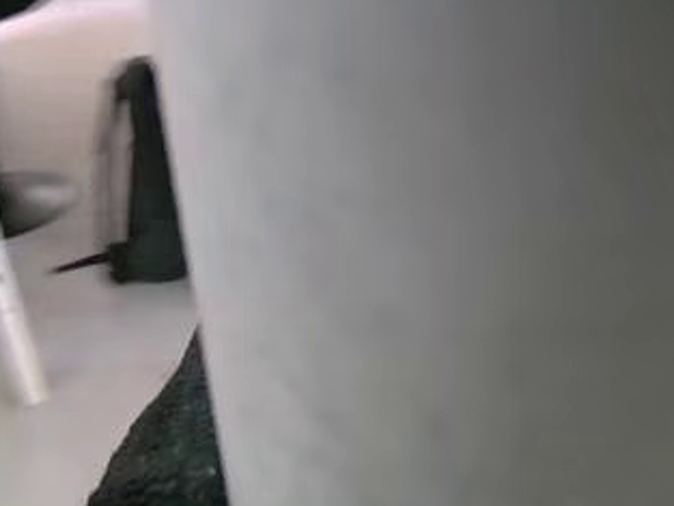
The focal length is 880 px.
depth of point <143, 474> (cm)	7
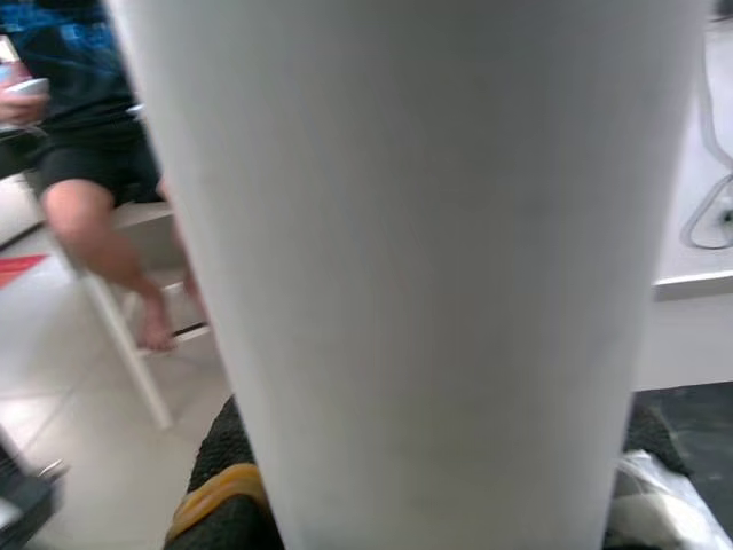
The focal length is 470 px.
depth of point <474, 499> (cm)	6
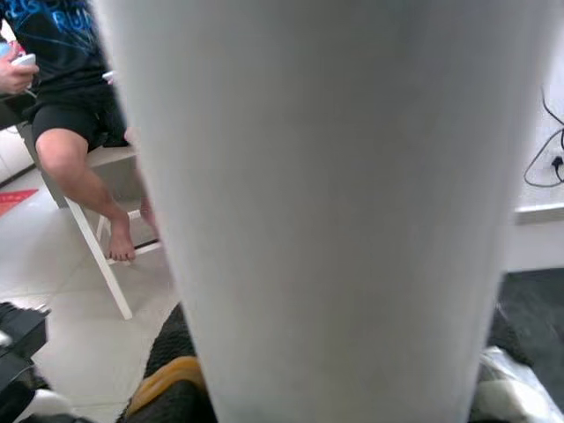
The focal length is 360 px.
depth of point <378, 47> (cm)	4
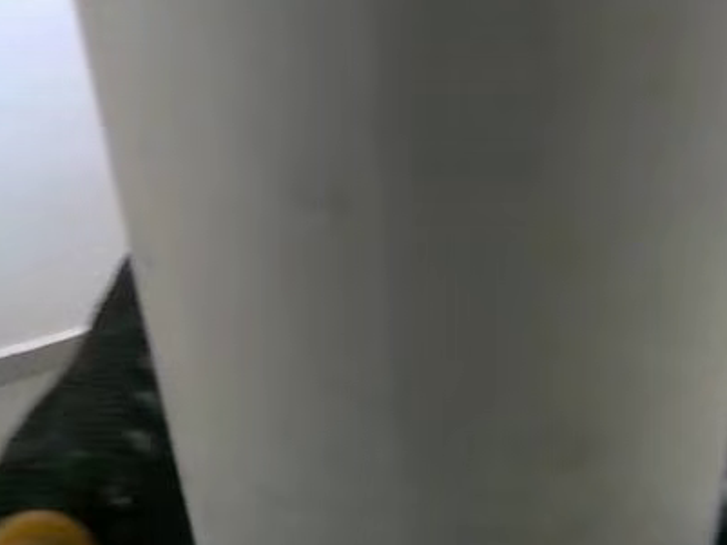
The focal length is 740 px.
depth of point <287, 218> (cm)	5
